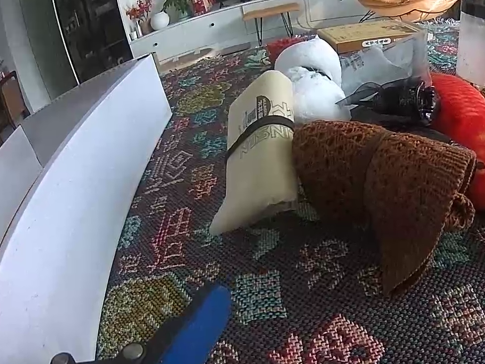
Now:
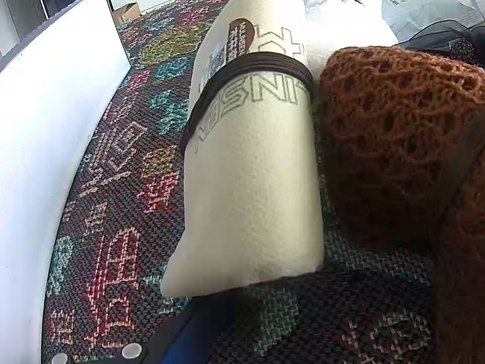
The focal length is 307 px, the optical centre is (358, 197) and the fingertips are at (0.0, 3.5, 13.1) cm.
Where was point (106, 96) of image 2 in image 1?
[158, 133]
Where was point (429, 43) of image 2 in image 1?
[358, 97]
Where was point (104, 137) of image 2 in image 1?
[160, 160]
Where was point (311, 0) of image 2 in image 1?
[293, 76]
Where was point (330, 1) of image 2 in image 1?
[305, 77]
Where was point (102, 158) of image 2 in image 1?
[160, 172]
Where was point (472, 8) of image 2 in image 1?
[403, 67]
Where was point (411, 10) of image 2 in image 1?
[362, 74]
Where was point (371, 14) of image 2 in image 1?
[328, 81]
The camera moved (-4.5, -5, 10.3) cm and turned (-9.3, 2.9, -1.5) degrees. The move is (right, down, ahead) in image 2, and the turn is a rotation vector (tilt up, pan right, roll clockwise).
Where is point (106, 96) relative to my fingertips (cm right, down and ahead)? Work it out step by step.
Same point in image 1: (158, 133)
Lens distortion: too large to triangulate
Depth ≈ 19.6 cm
Right of the camera ≈ -22.8 cm
Down from the camera ≈ -9.2 cm
Offset = (right, down, depth) - fingertips = (-22.8, -9.2, 19.6) - (0.0, 3.5, 13.1) = (-22.8, -12.7, 6.5) cm
Between the fingers? no
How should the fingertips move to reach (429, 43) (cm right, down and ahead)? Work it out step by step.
Same point in image 1: (358, 97)
Lens distortion: too large to triangulate
Depth ≈ 13.6 cm
Right of the camera ≈ 3.6 cm
Down from the camera ≈ -7.6 cm
Offset = (right, down, depth) - fingertips = (3.6, -7.6, 13.6) - (0.0, 3.5, 13.1) = (3.6, -11.1, 0.5) cm
Between the fingers? no
